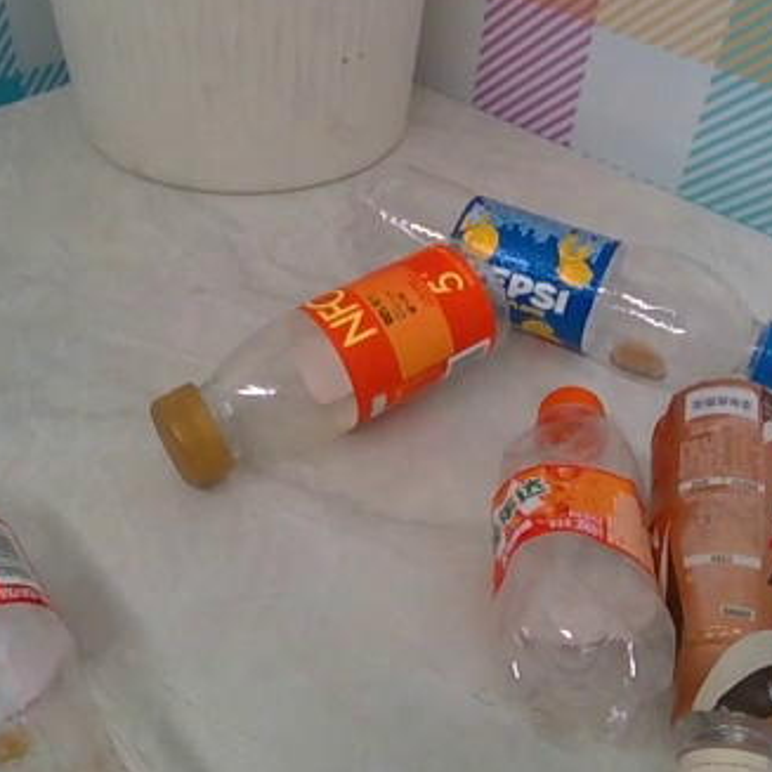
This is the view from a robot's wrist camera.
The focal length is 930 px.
If the Pepsi bottle at (551, 279) swapped spots with whatever lies at the centre of the frame, would the Pepsi bottle at (551, 279) head right or left?
left
To drop the Pepsi bottle at (551, 279) out of the shot soonest, which way should the camera pan, right or left?
left
